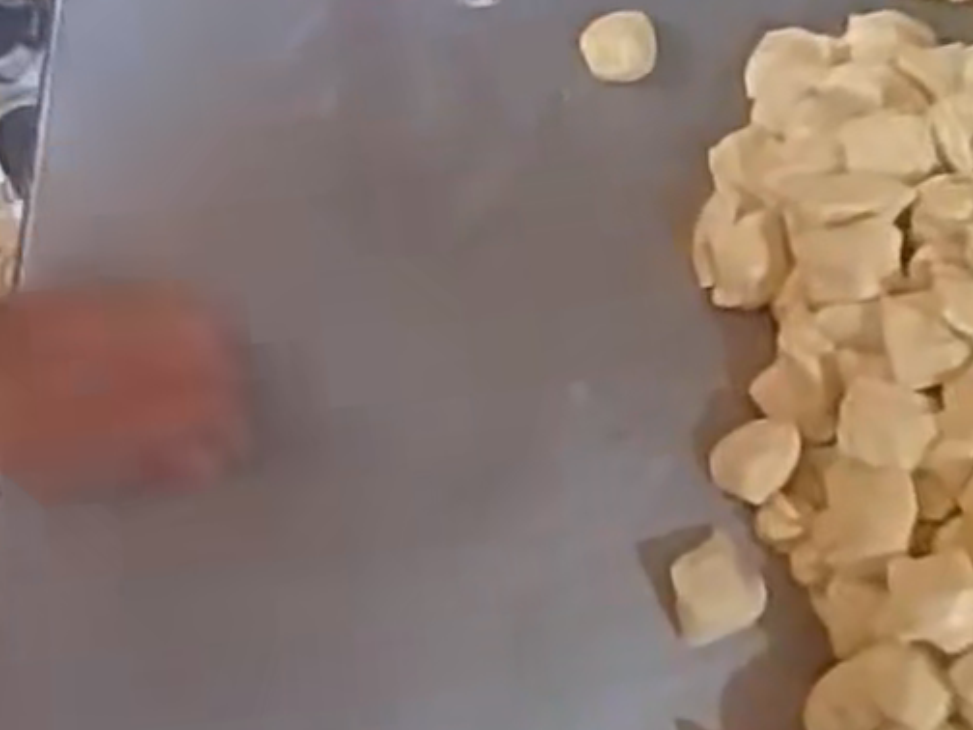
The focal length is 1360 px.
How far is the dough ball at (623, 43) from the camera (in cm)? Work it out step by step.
Endpoints: (577, 48), (659, 48)
True size ≈ 4.4 cm
Apparent size = 659 - 577 = 82 px
Distance = focal length * true size / apparent size = 1360 * 4.4 / 82 = 73.0 cm
